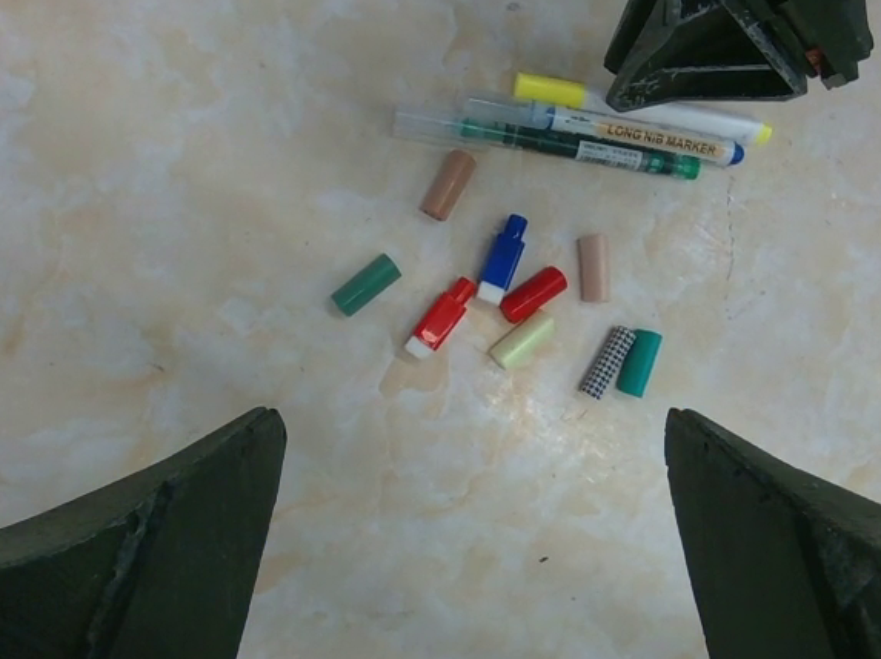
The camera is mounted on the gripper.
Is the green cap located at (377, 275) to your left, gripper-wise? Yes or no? Yes.
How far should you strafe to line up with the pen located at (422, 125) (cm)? About 2.3 cm to the left, I think.
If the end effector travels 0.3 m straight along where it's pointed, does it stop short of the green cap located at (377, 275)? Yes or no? No.
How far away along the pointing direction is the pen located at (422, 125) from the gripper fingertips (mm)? About 184 mm.
